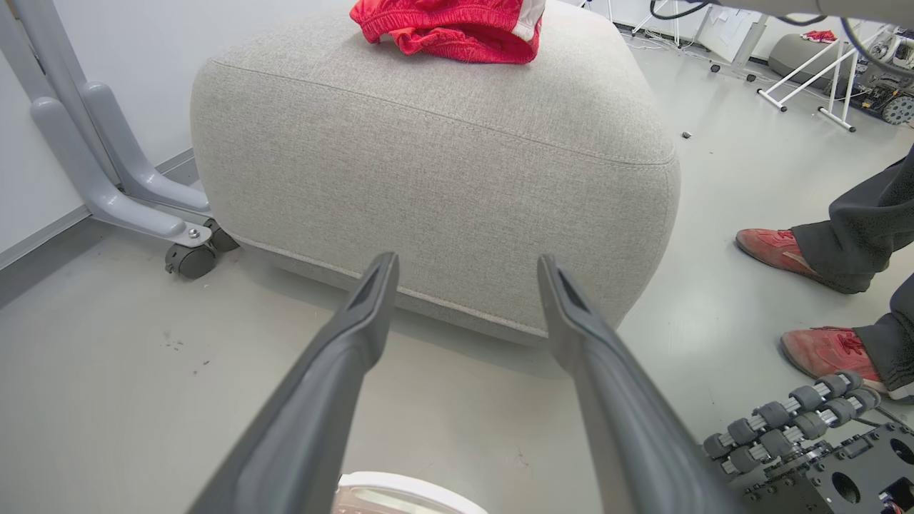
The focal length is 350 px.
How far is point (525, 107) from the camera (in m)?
0.323
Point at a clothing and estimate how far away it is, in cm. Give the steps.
Pixel: (477, 31)
Edges: (363, 31), (539, 31)
Apparent size = 539 − 363 = 176 px
Physical size ≈ 17.4 cm
Distance from the camera = focal length × physical size / apparent size = 350 × 17.4 / 176 = 34.6 cm
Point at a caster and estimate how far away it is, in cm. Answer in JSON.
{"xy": [188, 261], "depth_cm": 50.5}
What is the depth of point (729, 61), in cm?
253.7
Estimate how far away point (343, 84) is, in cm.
33.0
